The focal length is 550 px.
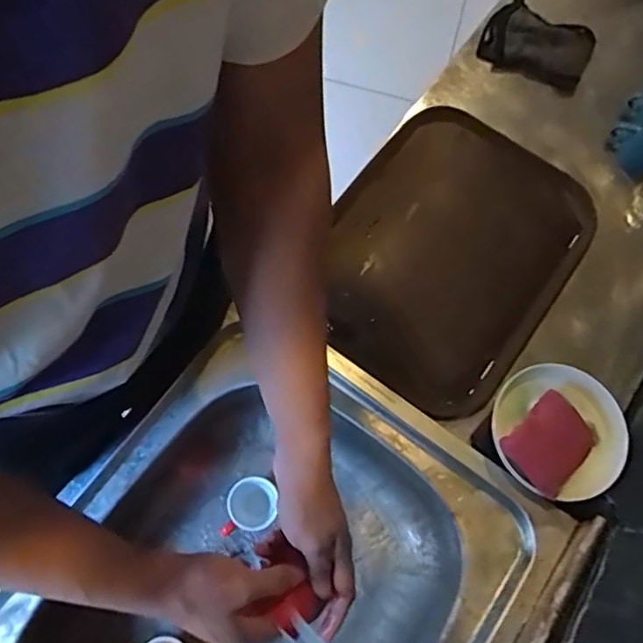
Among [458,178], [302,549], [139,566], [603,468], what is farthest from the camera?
[458,178]

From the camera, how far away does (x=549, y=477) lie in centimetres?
58.7

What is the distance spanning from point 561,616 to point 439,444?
7.94 inches

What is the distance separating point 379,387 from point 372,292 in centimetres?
15.6

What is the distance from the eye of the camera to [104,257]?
0.983 feet

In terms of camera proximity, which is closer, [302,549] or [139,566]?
[139,566]

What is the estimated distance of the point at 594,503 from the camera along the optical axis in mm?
599

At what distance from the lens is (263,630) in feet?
1.50

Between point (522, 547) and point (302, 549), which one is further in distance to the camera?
point (522, 547)

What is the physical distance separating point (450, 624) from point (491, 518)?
120 mm

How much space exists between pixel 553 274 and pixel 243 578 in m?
0.56

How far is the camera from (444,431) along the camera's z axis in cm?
64.5

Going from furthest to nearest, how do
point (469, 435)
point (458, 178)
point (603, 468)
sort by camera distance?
point (458, 178)
point (469, 435)
point (603, 468)

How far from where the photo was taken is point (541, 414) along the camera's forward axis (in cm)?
58.5

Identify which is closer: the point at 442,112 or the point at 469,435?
the point at 469,435

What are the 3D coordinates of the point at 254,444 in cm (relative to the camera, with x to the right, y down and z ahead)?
(-9.3, 17.1, 76.4)

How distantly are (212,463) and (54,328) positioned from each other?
48.3 centimetres

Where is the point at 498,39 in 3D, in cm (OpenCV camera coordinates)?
(27.0, -42.9, 84.4)

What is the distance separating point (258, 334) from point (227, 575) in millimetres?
196

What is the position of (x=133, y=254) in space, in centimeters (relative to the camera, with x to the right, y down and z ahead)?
(-10.5, -3.7, 30.7)

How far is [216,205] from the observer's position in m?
0.39

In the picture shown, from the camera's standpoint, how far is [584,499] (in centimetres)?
57.9

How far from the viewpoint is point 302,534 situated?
0.46m
